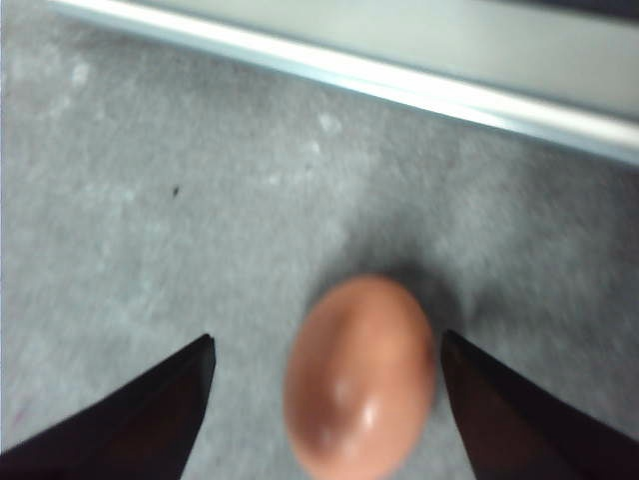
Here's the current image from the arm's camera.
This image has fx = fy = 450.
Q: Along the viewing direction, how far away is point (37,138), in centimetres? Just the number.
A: 21.0
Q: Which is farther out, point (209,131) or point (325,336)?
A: point (209,131)
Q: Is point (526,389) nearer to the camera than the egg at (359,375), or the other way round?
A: point (526,389)
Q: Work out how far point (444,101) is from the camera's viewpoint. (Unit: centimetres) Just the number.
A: 13.4
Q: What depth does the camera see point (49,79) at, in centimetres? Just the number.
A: 21.5
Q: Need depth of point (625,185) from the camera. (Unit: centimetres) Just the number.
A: 14.5
